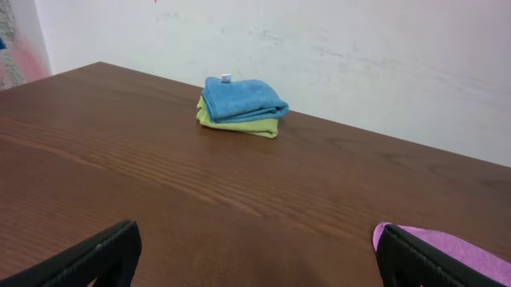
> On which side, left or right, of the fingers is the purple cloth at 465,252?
right
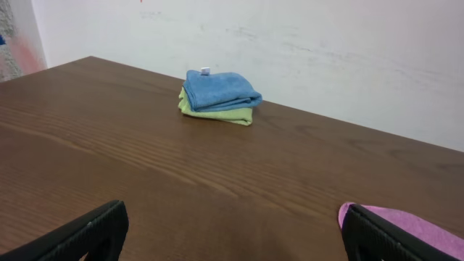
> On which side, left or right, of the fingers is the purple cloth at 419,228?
right
